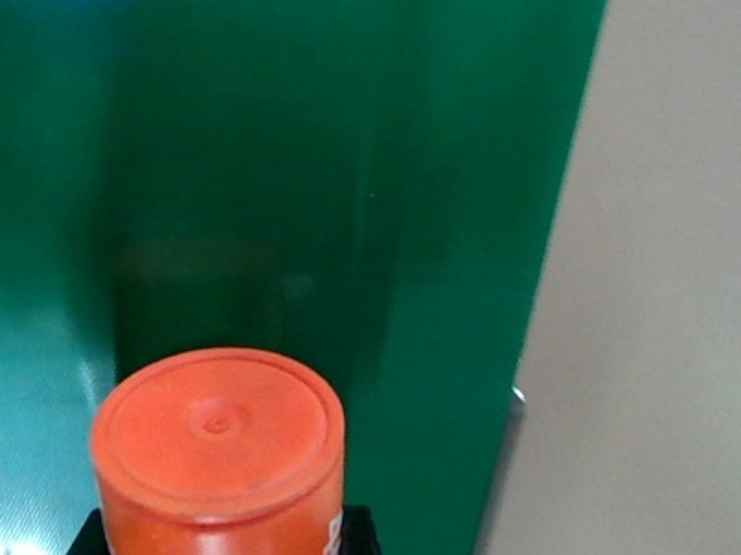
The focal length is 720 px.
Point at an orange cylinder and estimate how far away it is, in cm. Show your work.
Location: (219, 441)
Endpoints: (105, 529), (339, 529)
Size in pixels = 339 - 105 = 234 px
True size ≈ 4.0 cm
Depth = focal length × true size / size in pixels = 720 × 4.0 / 234 = 12.3 cm
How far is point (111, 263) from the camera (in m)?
0.15
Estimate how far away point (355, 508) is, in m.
0.16
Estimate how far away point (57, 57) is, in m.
0.13
